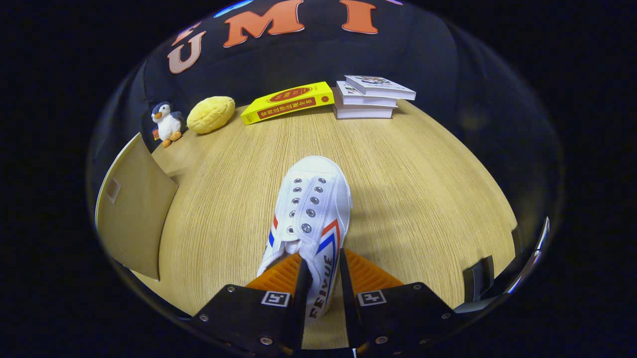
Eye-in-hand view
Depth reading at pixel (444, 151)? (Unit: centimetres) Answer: Depth: 29.6 centimeters.
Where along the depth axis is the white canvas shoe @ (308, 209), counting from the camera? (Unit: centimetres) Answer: Around 14.6 centimeters.
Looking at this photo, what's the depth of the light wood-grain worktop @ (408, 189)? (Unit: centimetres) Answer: About 23.7 centimeters.
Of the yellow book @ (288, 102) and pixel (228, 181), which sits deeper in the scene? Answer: The yellow book @ (288, 102) is the farther one.
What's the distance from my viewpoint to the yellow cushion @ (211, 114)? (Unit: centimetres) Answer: Somewhere near 36.3 centimeters.
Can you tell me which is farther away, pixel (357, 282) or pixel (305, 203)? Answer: Looks like pixel (305, 203).
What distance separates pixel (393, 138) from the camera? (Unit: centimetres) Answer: Pixel (393, 138) sits about 32.5 centimeters away.
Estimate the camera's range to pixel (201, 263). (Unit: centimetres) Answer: Maybe 16.6 centimeters.
